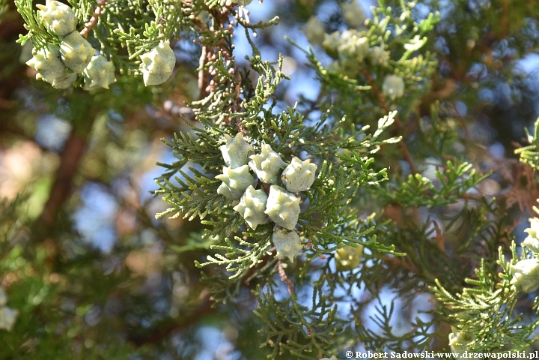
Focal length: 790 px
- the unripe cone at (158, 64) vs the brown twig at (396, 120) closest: The unripe cone.
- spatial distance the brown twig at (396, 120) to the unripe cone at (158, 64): 0.14 m.
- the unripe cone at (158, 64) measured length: 0.02 m.
